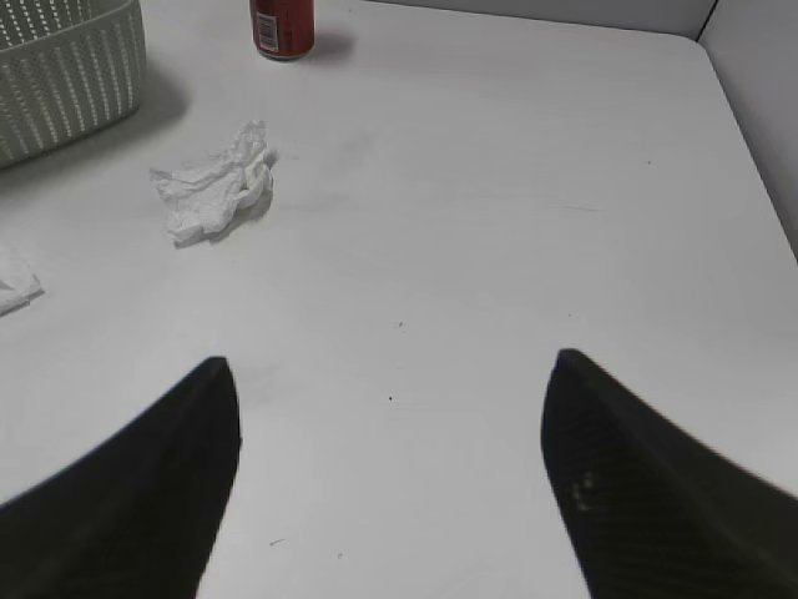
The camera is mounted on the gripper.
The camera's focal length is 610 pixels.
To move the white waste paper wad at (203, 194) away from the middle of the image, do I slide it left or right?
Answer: left
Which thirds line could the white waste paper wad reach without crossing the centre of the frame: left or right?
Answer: left
